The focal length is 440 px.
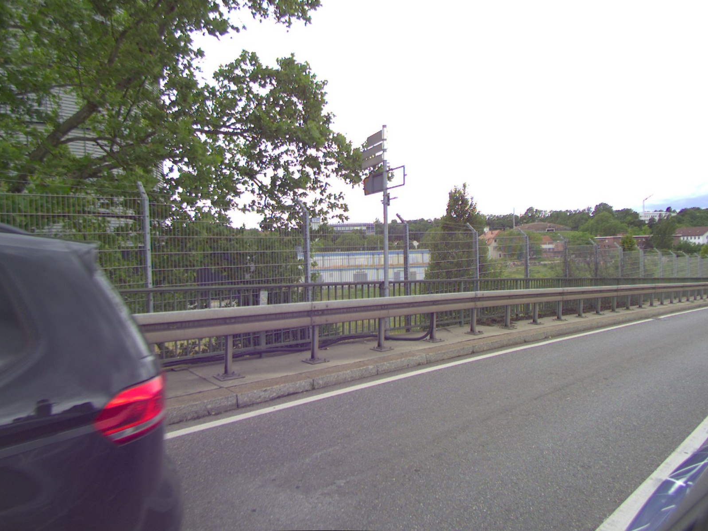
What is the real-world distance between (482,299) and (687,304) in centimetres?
1318

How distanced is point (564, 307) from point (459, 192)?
501cm

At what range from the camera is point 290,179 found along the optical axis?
967cm

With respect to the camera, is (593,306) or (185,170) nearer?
(185,170)

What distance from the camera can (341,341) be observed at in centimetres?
3009

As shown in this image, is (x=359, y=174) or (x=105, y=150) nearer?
(x=105, y=150)

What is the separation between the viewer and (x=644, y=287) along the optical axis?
15638mm

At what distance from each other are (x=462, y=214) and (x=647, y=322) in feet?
18.9

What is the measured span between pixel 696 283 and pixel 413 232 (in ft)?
60.3

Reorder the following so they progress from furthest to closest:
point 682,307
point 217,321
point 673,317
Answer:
point 682,307 → point 673,317 → point 217,321

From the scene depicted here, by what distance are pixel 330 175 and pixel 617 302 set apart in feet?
37.1

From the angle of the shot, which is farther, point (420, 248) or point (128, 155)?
point (420, 248)

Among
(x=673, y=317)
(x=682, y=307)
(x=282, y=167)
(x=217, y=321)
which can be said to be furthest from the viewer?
(x=682, y=307)

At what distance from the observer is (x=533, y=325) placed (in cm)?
995

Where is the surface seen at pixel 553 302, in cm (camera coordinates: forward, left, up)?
(1259, -551, -97)

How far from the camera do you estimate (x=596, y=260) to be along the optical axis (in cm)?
1544

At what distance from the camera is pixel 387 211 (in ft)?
25.3

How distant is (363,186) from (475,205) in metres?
7.26

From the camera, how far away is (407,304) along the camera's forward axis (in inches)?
286

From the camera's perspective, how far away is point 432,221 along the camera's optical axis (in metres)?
9.46

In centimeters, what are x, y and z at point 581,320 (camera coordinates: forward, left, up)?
(1130, -564, -131)

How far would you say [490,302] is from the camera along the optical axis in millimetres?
8888

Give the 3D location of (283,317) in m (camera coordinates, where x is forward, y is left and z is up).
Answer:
(5.47, 0.88, -0.63)
